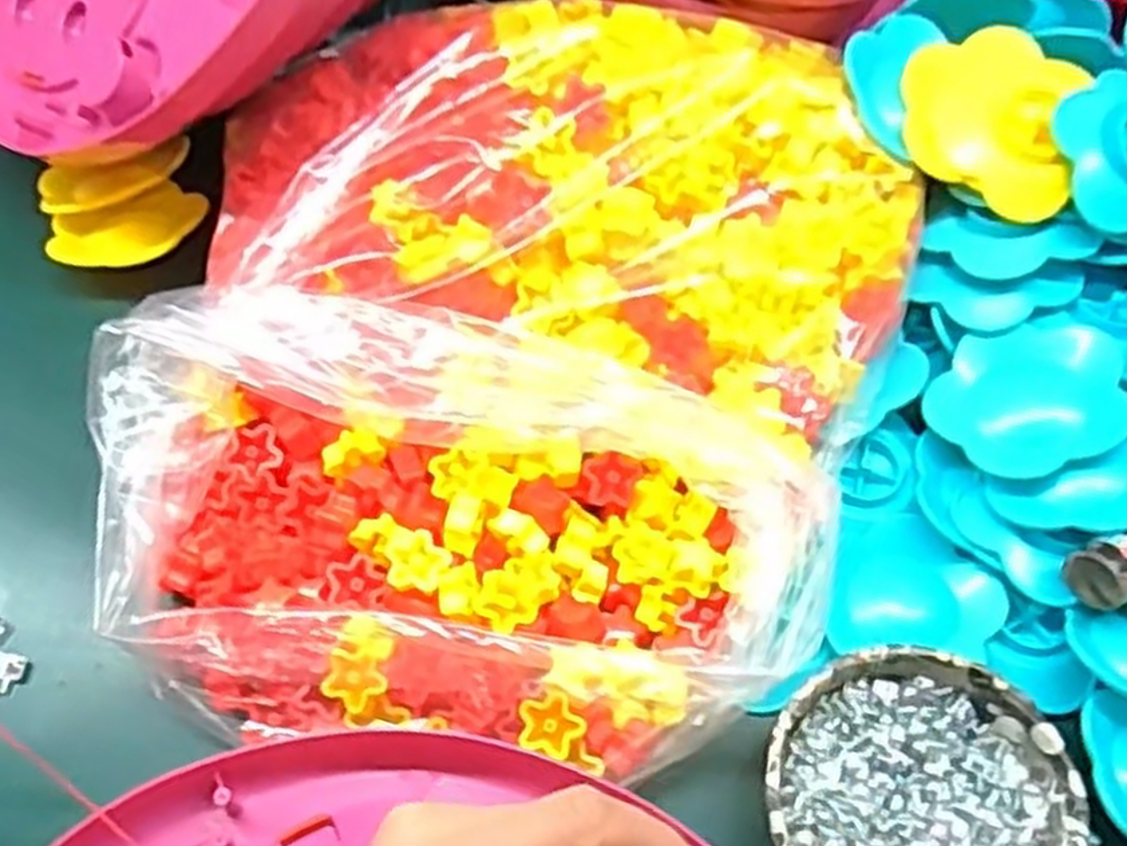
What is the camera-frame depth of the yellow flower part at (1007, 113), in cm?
46.4
